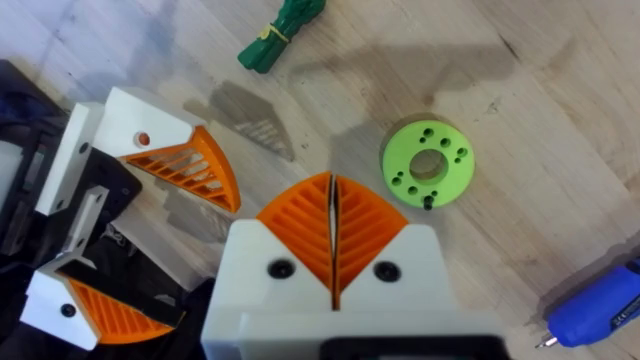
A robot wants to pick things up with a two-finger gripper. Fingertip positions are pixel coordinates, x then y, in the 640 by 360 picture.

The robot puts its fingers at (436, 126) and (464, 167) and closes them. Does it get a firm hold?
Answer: No

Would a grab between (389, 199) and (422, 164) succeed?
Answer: Yes

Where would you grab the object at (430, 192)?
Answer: [[427, 160], [474, 132]]

